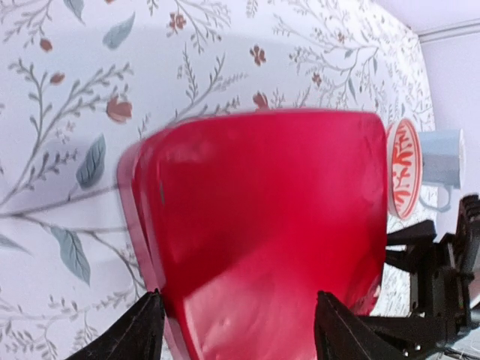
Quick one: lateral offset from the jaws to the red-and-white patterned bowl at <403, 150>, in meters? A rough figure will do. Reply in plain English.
To be in line with the red-and-white patterned bowl at <403, 150>, the fingertips should slide 0.21 meters right.

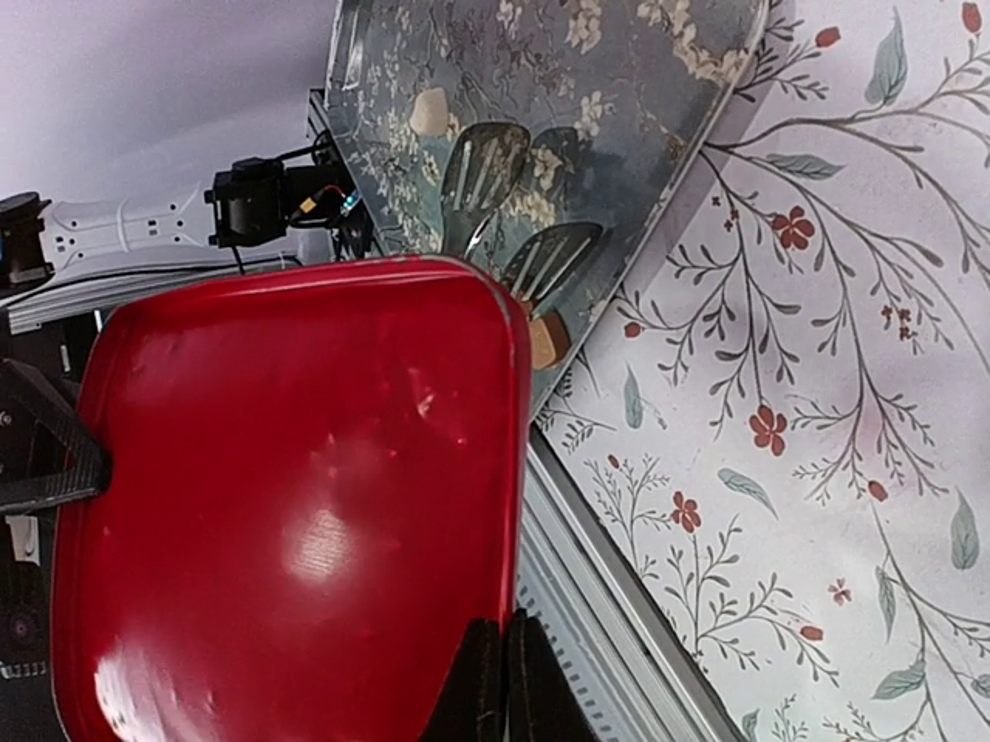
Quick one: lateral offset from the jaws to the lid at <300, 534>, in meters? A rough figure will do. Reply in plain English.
To be in line with the lid at <300, 534>, the fingertips should slide 0.06 meters left.

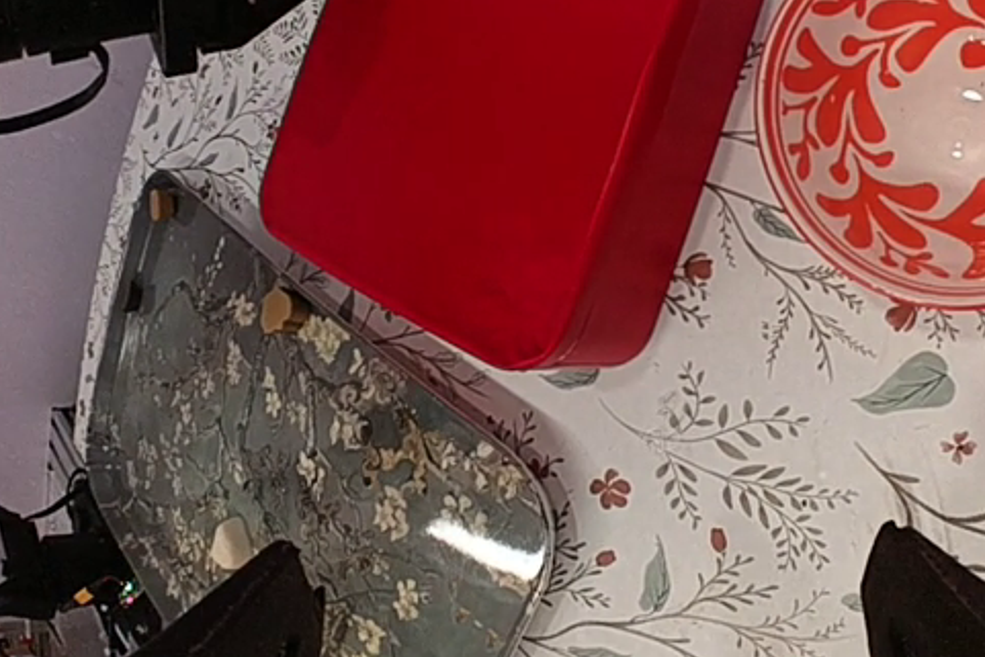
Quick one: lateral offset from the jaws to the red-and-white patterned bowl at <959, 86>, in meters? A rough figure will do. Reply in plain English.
To be in line with the red-and-white patterned bowl at <959, 86>, the fingertips should slide 0.12 meters right.

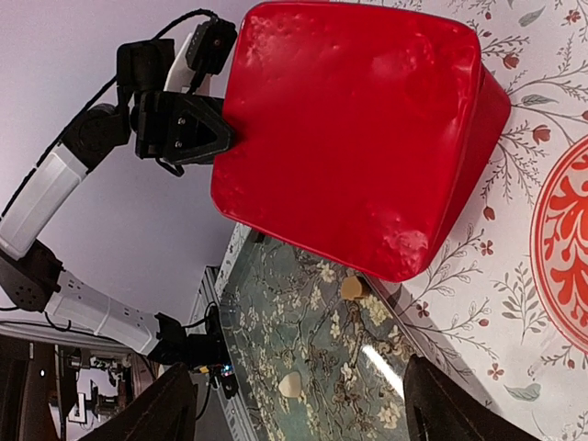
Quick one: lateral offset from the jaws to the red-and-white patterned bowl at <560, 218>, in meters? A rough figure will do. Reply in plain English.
To be in line with the red-and-white patterned bowl at <560, 218>, the fingertips should slide 0.15 meters right.

